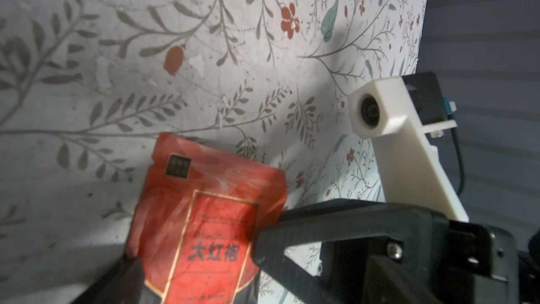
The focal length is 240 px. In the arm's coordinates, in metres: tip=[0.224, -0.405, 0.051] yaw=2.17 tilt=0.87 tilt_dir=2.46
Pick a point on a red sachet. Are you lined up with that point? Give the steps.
Red sachet: at (212, 196)
Where the gripper would land if lowered straight down: (199, 232)
Offset right in the picture ~ 0.008 m
Offset up in the picture ~ 0.014 m
Picture right, in the arm's axes = (cos(yaw), sin(yaw)) = (cos(2.17), sin(2.17)) = (-0.564, 0.826)
Picture up, in the arm's axes = (-sin(yaw), cos(yaw)) = (-0.826, -0.564)
Move = offset right * picture right + offset up * picture up = 0.008 * (-0.564, 0.826) + 0.014 * (-0.826, -0.564) = (-0.016, -0.001) m
Goal = tip + move = (0.224, -0.405) + (-0.016, -0.001) = (0.208, -0.406) m
Distance to move = sqrt((-0.016)**2 + (-0.001)**2) = 0.016 m
Lined up (within 0.02 m)? 0.016 < 0.02, so yes
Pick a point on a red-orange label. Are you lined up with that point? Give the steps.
Red-orange label: at (214, 244)
Where the gripper would land if lowered straight down: (199, 232)
Offset right in the picture ~ 0.008 m
Offset up in the picture ~ -0.010 m
Picture right, in the arm's axes = (cos(yaw), sin(yaw)) = (cos(2.17), sin(2.17)) = (-0.564, 0.826)
Picture up, in the arm's axes = (-sin(yaw), cos(yaw)) = (-0.826, -0.564)
Move = offset right * picture right + offset up * picture up = 0.008 * (-0.564, 0.826) + (-0.010) * (-0.826, -0.564) = (0.004, 0.012) m
Goal = tip + move = (0.224, -0.405) + (0.004, 0.012) = (0.228, -0.393) m
Distance to move = sqrt(0.004**2 + 0.012**2) = 0.013 m
Lined up (within 0.02 m)? 0.013 < 0.02, so yes
